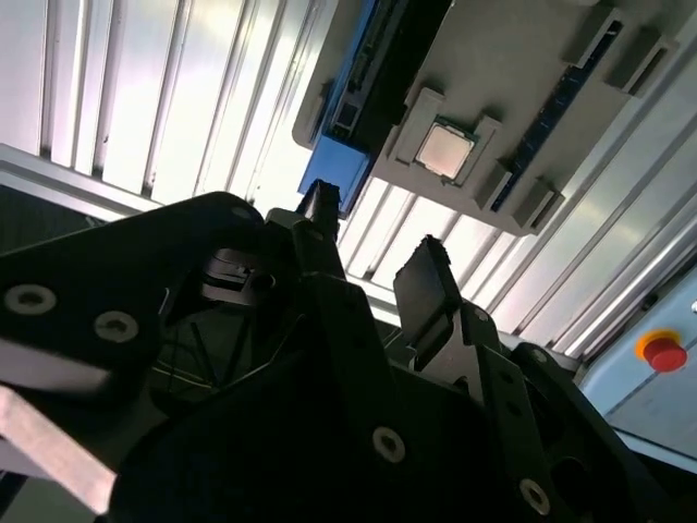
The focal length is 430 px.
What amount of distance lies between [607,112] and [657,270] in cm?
16.5

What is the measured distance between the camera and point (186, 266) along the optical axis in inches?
3.30

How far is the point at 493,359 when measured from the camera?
0.318 ft

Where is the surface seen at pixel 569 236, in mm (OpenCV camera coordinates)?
(189, -19, 364)

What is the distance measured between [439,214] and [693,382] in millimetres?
299

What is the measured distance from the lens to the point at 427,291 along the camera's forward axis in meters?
0.134

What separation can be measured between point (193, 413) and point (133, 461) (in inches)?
0.41

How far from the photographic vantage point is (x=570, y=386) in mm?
106

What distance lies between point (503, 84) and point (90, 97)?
29.7 cm

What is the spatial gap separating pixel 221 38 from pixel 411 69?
0.636ft

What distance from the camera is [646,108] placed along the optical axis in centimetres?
30.8

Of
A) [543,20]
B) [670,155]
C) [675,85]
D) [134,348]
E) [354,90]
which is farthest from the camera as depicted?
[670,155]

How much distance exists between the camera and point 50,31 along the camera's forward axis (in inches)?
11.57

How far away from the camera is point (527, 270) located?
0.382m

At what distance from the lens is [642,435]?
0.448 m

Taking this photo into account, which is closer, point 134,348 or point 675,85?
point 134,348

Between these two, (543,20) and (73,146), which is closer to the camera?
(543,20)

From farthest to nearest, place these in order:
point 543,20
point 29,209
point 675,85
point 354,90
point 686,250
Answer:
point 29,209 > point 686,250 > point 675,85 > point 543,20 > point 354,90

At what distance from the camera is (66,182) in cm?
35.0

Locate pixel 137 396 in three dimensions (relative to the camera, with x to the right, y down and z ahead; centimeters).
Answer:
(-3.2, 2.1, 6.5)

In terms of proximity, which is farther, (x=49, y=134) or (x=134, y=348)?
(x=49, y=134)

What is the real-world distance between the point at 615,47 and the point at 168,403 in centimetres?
33.2

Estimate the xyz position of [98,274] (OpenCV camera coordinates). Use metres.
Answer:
(-0.042, 0.002, 0.072)
